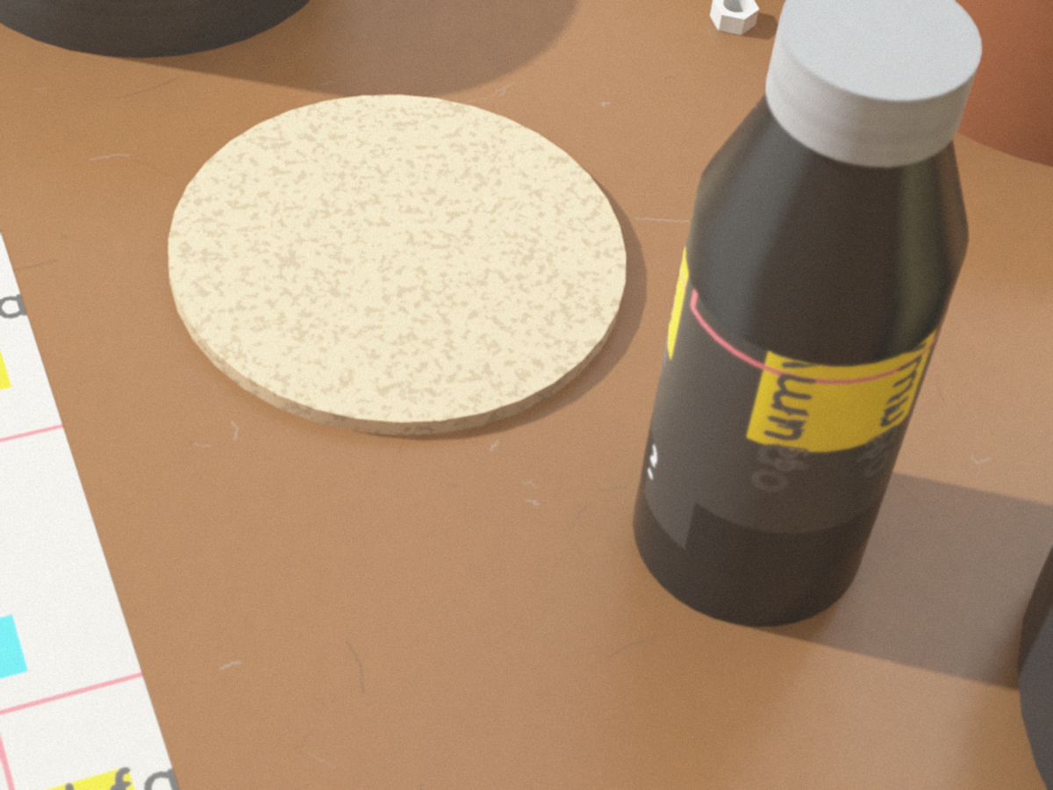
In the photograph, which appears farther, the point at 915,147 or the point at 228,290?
the point at 228,290

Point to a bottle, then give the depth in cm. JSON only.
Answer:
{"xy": [808, 311], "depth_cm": 32.6}

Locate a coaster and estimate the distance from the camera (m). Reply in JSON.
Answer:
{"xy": [397, 264], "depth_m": 0.437}

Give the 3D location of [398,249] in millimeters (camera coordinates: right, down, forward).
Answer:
(-27, -30, 440)

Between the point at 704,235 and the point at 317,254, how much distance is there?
0.125 m

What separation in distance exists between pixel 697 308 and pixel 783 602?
6.8 centimetres

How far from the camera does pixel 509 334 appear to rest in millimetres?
426

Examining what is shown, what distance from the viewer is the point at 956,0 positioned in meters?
0.464

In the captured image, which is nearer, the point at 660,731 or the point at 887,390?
the point at 887,390

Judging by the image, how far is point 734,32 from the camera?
50.1 cm

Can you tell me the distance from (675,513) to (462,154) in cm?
11.8

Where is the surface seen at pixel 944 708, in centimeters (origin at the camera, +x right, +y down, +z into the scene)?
(7.6, 5.7, 38.1)

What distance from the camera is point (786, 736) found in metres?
0.374

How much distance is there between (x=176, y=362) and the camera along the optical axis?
420 millimetres

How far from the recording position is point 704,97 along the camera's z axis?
19.11 inches

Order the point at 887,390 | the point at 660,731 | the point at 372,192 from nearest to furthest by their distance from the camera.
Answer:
the point at 887,390 → the point at 660,731 → the point at 372,192

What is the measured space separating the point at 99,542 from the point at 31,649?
0.084ft

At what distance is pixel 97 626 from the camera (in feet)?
1.237

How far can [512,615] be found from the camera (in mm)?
386
